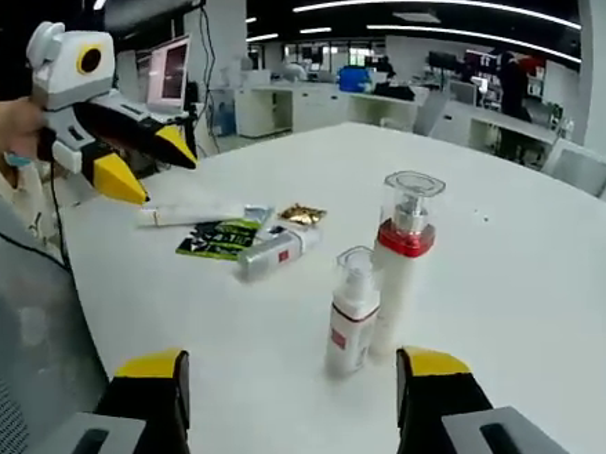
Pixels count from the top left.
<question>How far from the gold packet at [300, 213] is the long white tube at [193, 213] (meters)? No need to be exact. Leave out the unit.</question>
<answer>0.18</answer>
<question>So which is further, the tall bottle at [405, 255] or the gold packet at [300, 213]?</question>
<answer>gold packet</answer>
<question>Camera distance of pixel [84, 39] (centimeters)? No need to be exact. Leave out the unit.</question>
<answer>15</answer>
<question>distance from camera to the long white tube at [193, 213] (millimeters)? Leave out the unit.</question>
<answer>470</answer>
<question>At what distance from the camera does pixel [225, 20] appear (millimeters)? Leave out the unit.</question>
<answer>3732</answer>
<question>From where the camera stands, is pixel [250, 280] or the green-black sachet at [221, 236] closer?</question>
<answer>pixel [250, 280]</answer>
